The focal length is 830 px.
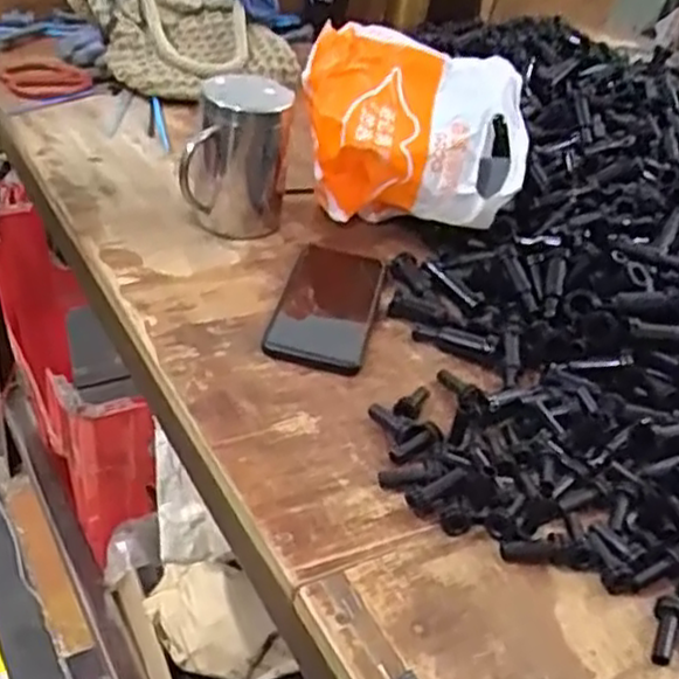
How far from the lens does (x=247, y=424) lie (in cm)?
53.2

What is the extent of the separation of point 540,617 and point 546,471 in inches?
4.15

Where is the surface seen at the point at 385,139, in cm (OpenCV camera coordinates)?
(3.7, -16.4, 68.6)

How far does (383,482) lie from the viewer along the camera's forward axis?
0.511 metres

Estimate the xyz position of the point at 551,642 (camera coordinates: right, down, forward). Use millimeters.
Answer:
(112, 161, 436)

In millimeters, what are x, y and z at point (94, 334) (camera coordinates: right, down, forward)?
(-420, -8, 1406)

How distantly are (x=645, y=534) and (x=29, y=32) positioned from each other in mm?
888

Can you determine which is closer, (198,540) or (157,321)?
(157,321)

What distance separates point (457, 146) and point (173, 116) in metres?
0.341

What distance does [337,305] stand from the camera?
0.786 m

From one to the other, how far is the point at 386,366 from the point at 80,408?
0.393 m

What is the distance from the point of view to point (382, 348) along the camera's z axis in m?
0.623

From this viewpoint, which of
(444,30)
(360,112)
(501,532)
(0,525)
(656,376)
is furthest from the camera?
(0,525)

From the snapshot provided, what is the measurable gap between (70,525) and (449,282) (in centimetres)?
74.8

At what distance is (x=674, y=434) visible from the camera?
554 millimetres

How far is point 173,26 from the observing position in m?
0.976

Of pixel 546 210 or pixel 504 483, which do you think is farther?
pixel 546 210

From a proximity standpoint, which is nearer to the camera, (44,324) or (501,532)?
(501,532)

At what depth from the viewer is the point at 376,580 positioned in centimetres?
45.2

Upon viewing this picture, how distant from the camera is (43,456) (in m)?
1.291

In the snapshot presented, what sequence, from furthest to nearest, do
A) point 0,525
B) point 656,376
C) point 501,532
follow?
1. point 0,525
2. point 656,376
3. point 501,532

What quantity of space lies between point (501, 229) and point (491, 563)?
35.7 cm

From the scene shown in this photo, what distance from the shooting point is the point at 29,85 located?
3.010ft
